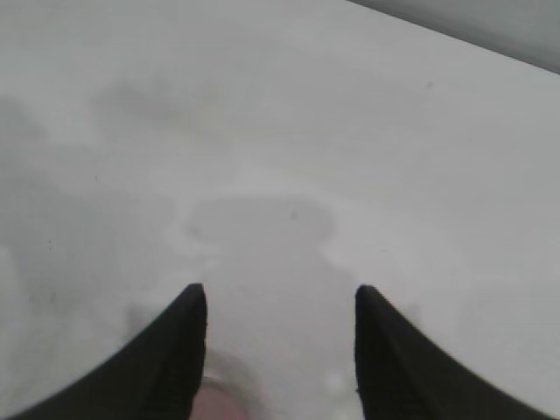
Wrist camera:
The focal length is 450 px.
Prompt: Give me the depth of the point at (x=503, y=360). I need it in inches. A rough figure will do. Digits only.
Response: 10

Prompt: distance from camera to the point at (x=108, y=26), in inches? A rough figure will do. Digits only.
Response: 11

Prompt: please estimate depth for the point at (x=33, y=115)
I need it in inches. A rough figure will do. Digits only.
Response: 10

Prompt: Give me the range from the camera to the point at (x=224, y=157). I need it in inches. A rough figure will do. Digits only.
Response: 10

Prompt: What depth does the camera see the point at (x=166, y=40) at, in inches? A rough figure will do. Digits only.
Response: 11

